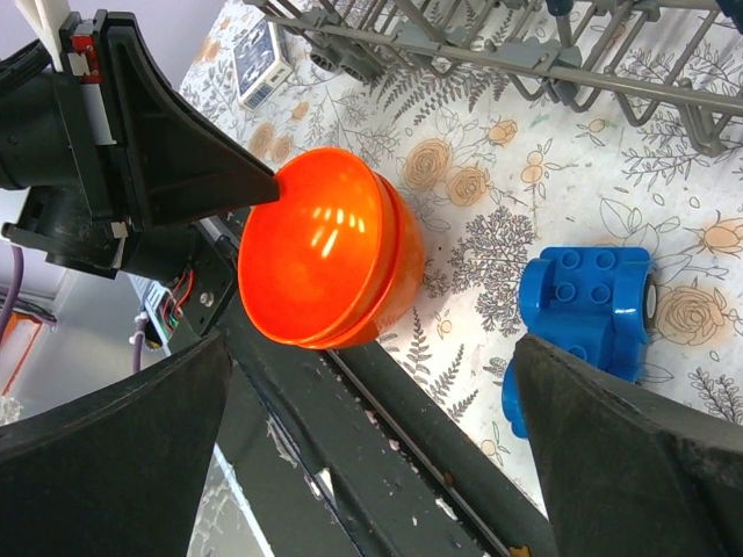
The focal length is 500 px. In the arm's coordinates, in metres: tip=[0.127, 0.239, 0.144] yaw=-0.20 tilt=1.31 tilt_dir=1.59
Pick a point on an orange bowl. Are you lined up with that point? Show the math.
Orange bowl: at (318, 237)
Going straight down, the gripper lands at: (554, 396)
Offset right in the image ~ -0.114 m
Offset up in the image ~ 0.102 m
Image right, in the arm's axes = (cos(yaw), sin(yaw)) = (cos(-0.20), sin(-0.20)) = (0.980, -0.199)
Image up, in the arm's axes = (-sin(yaw), cos(yaw)) = (0.199, 0.980)
Move = offset right * image right + offset up * image up = -0.114 * (0.980, -0.199) + 0.102 * (0.199, 0.980) = (-0.091, 0.123) m
New position = tip + move = (0.127, 0.239) + (-0.091, 0.123) = (0.036, 0.362) m
Length of the move = sqrt((-0.091)**2 + 0.123**2) = 0.153 m
Lined up (within 0.02 m)? 0.153 >= 0.02, so no
